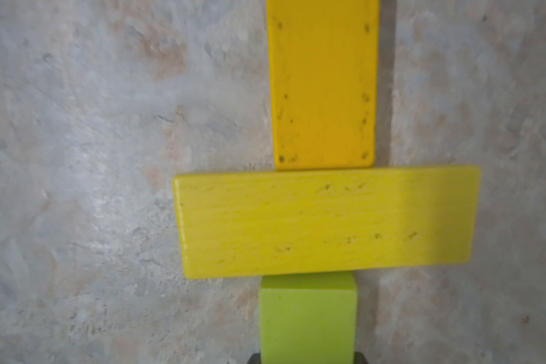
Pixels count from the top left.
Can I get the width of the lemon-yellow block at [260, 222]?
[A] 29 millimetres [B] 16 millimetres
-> A
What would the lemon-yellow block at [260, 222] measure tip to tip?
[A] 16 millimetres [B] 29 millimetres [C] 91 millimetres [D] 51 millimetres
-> C
